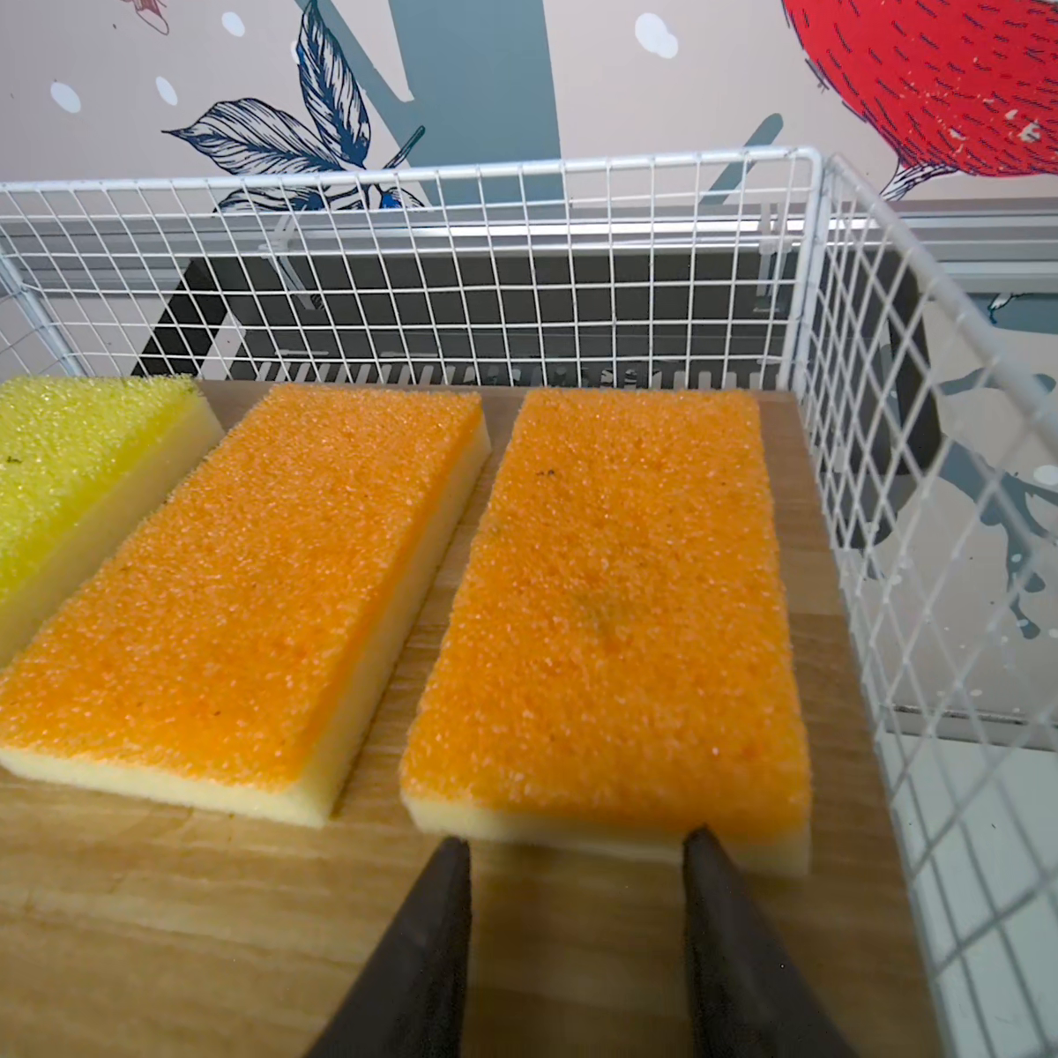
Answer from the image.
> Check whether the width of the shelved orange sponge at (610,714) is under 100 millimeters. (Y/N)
Y
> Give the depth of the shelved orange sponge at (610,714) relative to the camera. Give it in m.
~0.104 meters
